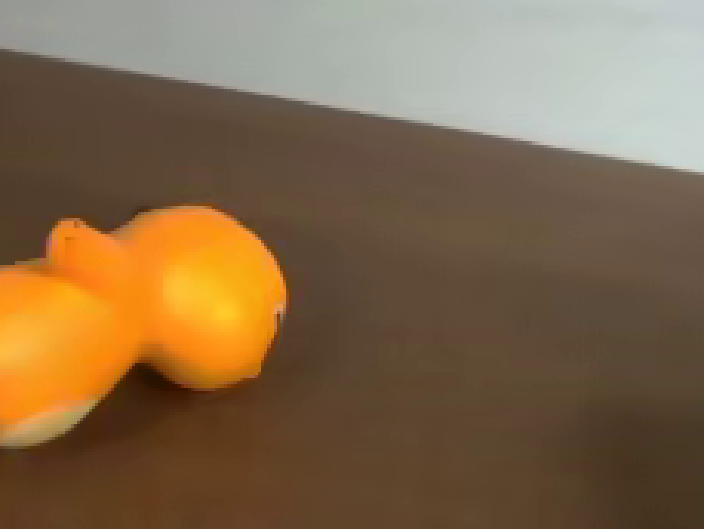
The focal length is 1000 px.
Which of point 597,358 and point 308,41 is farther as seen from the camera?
point 308,41

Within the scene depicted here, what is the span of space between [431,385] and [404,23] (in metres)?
0.279

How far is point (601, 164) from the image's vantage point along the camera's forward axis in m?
0.619

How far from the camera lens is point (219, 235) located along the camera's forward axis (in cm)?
35.6

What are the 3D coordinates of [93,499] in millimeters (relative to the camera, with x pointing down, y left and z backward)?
(76, 84, -324)

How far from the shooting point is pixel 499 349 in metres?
0.431

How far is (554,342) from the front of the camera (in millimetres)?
442

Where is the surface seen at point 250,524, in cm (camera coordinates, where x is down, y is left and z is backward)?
(8.5, 3.3, -32.4)

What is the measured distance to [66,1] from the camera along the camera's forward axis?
0.615m

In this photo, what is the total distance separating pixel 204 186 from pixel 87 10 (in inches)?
6.87

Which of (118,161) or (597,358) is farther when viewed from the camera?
(118,161)

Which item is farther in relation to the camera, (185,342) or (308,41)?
(308,41)

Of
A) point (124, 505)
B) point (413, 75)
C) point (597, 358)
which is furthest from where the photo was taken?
point (413, 75)

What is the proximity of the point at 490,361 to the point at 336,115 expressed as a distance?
250 millimetres

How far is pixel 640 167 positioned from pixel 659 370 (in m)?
0.222

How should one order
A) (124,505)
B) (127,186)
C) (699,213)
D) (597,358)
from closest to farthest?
1. (124,505)
2. (597,358)
3. (127,186)
4. (699,213)

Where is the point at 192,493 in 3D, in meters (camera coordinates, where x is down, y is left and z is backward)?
(0.076, 0.053, -0.333)

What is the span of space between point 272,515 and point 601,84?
384 mm

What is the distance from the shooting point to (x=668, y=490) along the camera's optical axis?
36.9 centimetres

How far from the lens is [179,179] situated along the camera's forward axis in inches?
20.37

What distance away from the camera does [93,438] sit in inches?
13.68

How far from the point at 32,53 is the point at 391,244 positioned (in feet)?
0.948

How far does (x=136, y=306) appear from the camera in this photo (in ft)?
1.096
